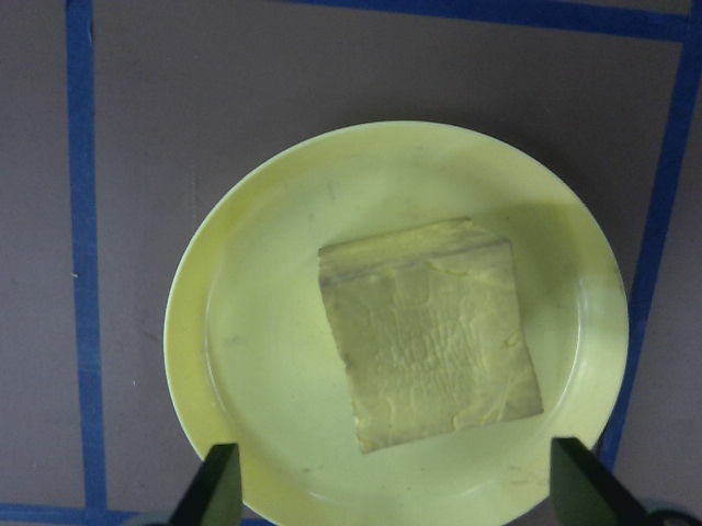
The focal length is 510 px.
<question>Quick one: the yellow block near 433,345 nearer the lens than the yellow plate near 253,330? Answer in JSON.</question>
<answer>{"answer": true}</answer>
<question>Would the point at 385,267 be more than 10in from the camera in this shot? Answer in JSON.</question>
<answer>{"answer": false}</answer>
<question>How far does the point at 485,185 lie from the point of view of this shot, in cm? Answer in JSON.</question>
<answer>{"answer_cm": 19.8}</answer>
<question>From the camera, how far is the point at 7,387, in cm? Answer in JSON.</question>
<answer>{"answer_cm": 22.1}</answer>
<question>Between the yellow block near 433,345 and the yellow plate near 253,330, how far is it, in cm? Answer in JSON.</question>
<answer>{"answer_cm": 8.9}</answer>
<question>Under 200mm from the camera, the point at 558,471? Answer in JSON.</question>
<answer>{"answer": true}</answer>
